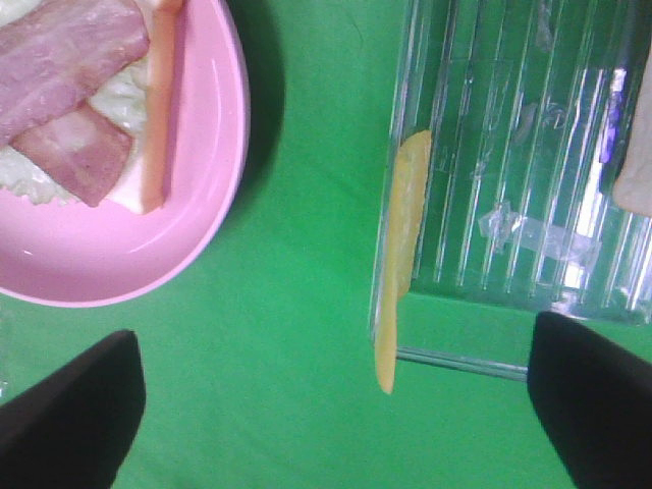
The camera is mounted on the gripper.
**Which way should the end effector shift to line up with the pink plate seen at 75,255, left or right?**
left

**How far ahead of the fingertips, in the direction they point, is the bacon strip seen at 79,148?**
about 13.2 cm

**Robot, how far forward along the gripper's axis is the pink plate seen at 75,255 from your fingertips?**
about 15.0 cm

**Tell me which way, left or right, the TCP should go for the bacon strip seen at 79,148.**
left

